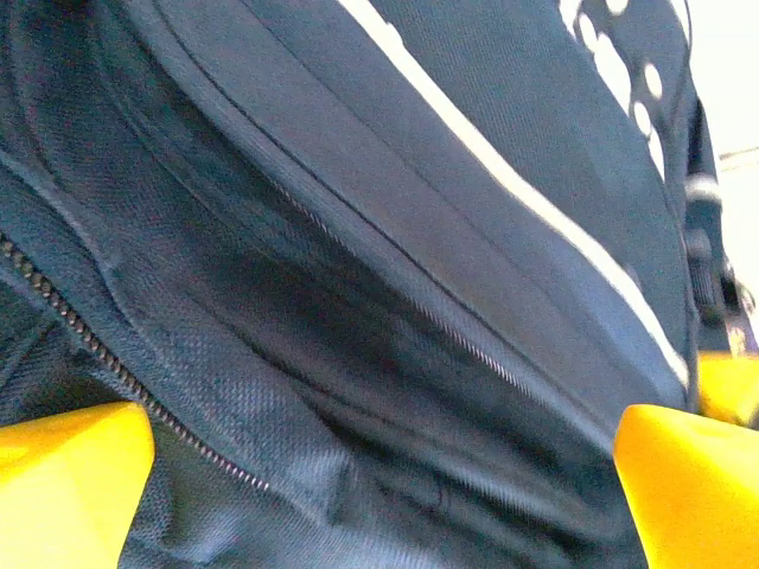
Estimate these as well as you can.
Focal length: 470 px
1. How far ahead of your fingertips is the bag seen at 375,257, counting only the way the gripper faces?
Approximately 1.9cm
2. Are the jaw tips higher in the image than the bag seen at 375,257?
Nope
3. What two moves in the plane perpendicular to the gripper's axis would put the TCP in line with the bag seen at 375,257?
0.2cm left and 2.9cm up
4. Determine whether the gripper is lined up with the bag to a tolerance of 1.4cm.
Nope
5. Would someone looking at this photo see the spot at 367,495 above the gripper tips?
Nope
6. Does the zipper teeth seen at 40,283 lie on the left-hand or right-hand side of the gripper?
Left
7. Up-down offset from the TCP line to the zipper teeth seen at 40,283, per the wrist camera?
3.5cm up
